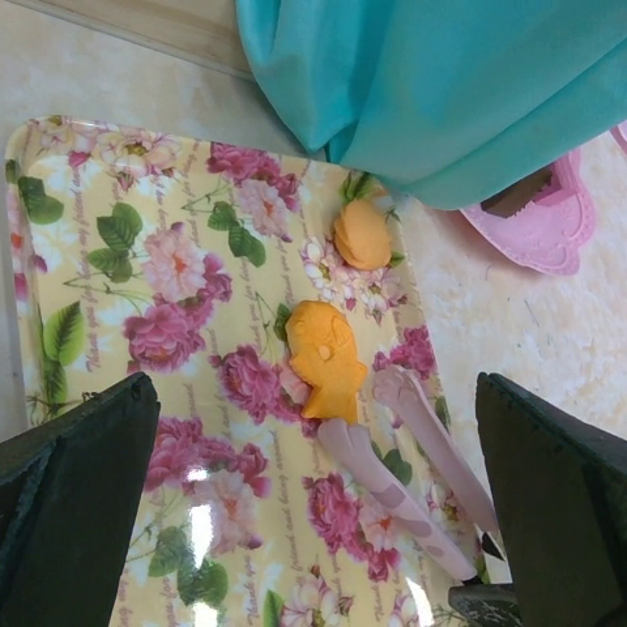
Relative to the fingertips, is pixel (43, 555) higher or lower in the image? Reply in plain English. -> Pixel (43, 555) is lower in the image.
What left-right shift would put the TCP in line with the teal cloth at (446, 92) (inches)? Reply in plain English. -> 2.1 inches to the right to line up with the teal cloth at (446, 92).
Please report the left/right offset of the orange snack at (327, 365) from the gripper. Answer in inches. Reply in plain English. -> 0.2 inches to the right, more or less.
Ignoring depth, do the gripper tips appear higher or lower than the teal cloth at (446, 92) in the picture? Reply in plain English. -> The gripper tips are lower in the picture.
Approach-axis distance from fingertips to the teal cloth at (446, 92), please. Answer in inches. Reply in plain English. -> That'd be 5.2 inches.
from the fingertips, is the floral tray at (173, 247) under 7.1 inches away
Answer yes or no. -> Yes
